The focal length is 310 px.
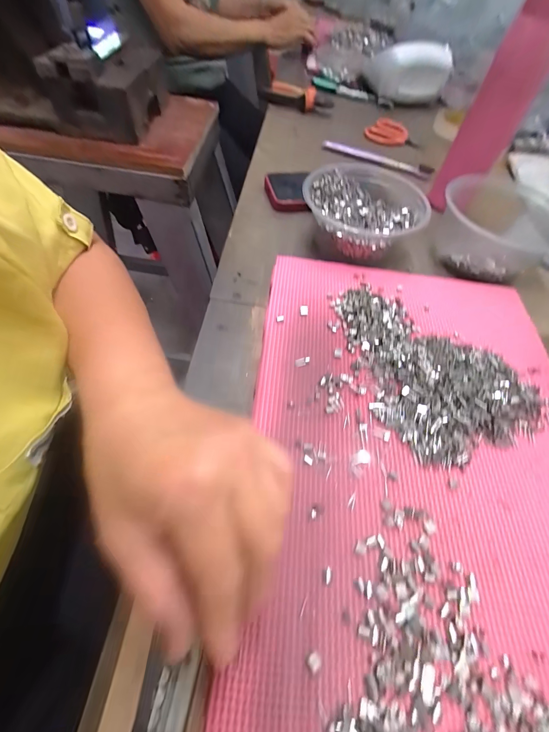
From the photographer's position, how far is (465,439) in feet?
0.768

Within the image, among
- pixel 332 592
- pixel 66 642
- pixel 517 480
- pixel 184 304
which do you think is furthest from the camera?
pixel 184 304

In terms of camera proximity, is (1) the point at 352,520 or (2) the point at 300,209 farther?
(2) the point at 300,209

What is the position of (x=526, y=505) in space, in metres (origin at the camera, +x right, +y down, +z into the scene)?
(0.178, 0.099, 0.220)

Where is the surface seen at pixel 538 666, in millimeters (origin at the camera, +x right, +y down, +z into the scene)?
(145, 166, 171)

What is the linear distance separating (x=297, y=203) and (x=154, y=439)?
0.373 m

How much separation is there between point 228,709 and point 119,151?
2.332ft

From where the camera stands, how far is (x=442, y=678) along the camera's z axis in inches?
6.44

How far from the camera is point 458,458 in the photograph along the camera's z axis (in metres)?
0.229

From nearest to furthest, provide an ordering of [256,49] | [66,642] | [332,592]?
[332,592]
[66,642]
[256,49]

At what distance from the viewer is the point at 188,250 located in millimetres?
643

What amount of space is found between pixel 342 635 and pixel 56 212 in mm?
334

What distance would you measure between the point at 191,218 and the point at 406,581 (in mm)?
625

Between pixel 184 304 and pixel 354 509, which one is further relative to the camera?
pixel 184 304

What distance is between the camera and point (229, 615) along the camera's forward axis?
128 millimetres

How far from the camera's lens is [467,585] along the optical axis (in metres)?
0.186

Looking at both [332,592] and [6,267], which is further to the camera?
[332,592]

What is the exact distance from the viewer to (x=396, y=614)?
17.6 cm

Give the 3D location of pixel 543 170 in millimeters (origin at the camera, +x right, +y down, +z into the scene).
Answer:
(437, -319, 505)

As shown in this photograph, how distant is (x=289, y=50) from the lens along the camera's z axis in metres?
0.874

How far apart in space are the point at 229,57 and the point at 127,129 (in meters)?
0.574

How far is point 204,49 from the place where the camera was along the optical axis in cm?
82.2

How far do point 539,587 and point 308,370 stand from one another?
0.665 ft
